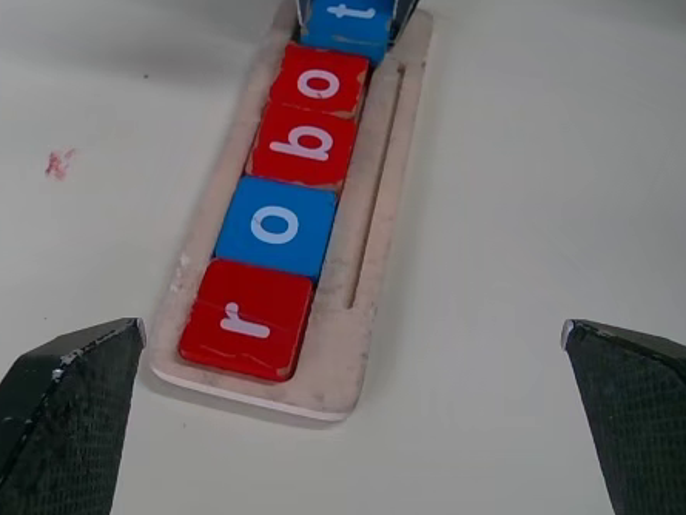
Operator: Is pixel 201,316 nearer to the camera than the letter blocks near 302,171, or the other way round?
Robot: pixel 201,316
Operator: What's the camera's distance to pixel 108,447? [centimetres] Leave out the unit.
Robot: 8.2
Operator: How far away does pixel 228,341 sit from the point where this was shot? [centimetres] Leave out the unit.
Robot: 16.0
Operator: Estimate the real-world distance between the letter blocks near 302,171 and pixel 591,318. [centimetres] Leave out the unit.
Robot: 9.7
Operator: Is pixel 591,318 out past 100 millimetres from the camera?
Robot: yes
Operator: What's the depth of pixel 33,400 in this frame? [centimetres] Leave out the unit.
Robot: 6.5
